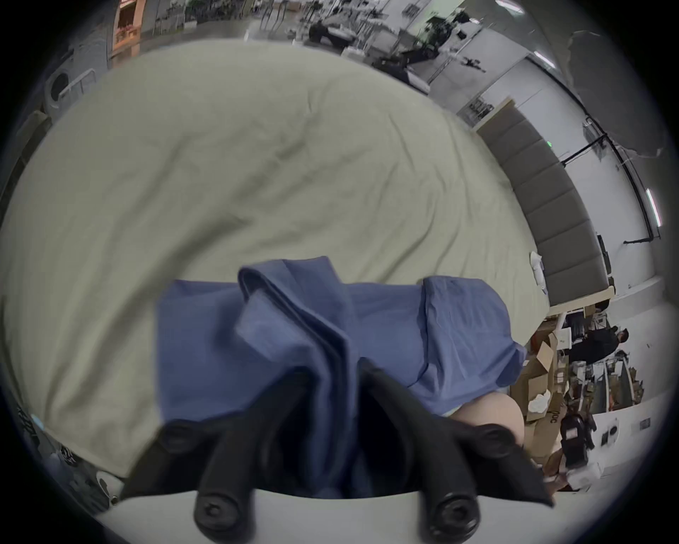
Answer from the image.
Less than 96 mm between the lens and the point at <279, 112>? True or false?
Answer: false
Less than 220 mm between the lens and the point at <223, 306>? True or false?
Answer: true
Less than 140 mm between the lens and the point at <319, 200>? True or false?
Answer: false
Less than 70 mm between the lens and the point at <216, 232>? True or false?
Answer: false
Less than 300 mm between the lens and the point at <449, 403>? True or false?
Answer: true
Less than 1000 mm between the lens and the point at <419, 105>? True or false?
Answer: true
